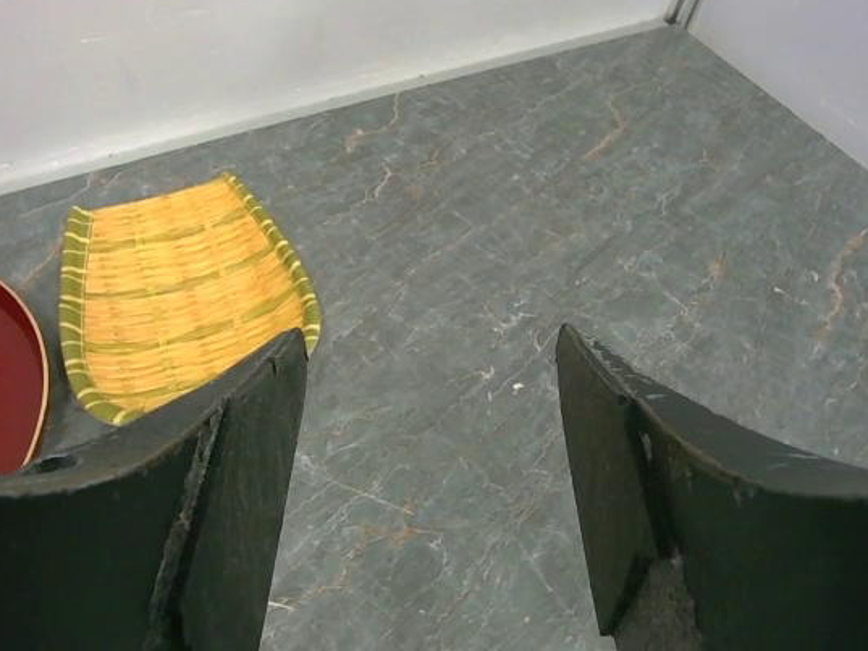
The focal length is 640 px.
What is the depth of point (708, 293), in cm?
55.2
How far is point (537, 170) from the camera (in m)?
0.626
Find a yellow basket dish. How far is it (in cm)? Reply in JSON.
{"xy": [180, 280], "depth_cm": 48.9}
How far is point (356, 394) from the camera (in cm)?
45.6
